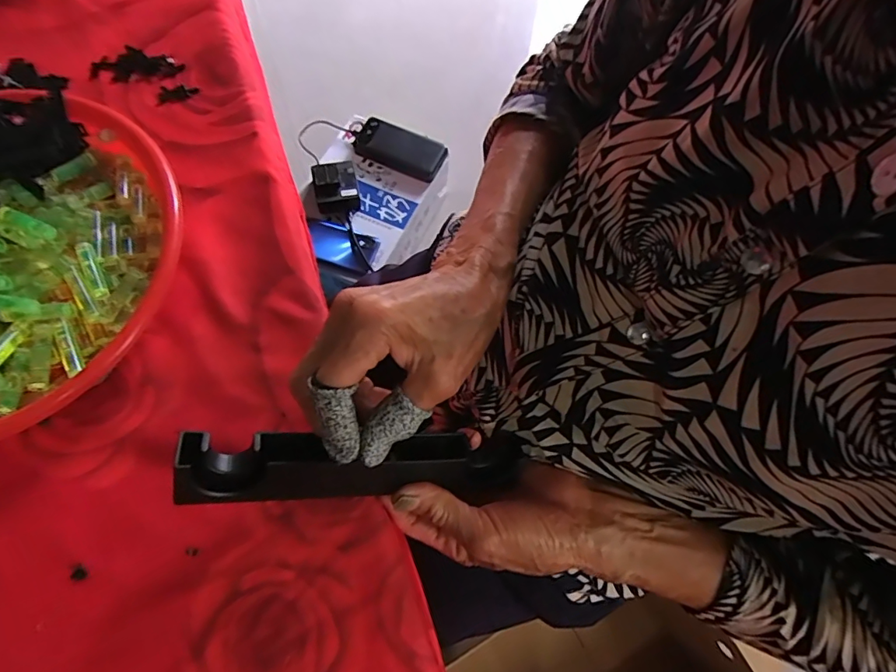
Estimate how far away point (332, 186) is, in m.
0.784
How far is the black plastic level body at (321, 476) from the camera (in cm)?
27.9
